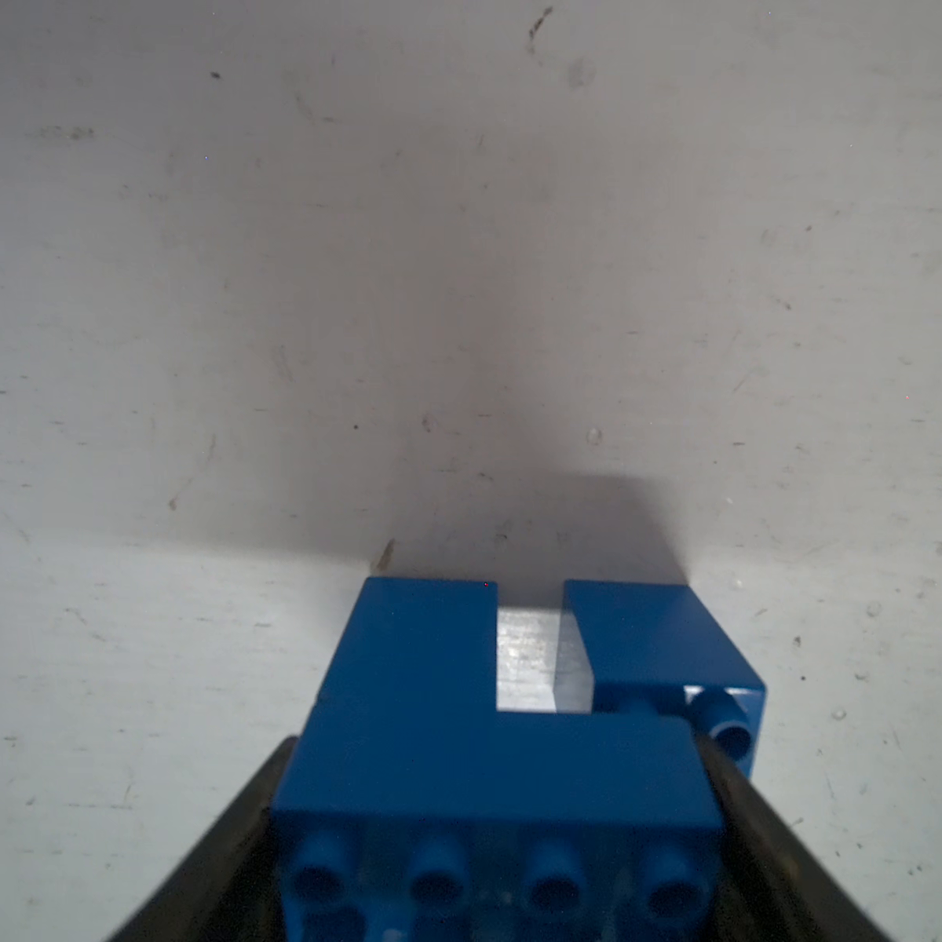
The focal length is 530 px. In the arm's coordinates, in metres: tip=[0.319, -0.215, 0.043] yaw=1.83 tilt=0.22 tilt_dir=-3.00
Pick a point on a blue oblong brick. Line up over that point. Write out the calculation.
Blue oblong brick: at (491, 783)
Spot straight below the gripper: (491, 759)
Offset right in the picture ≈ -0.001 m
Offset up in the picture ≈ 0.017 m (measured in the arm's xy plane; from this camera angle, the point appears below the landing spot)
Picture right, in the arm's axes = (cos(yaw), sin(yaw)) = (cos(1.83), sin(1.83)) = (-0.256, 0.967)
Picture up, in the arm's axes = (-sin(yaw), cos(yaw)) = (-0.967, -0.256)
Move = offset right × picture right + offset up × picture up = -0.001 × (-0.256, 0.967) + 0.017 × (-0.967, -0.256) = (-0.016, -0.005) m
New position = tip + move = (0.319, -0.215) + (-0.016, -0.005) = (0.303, -0.220) m
Length of the move = √((-0.016)² + (-0.005)²) = 0.017 m
Lined up to begin with (within 0.02 m)? 0.017 < 0.02, so yes
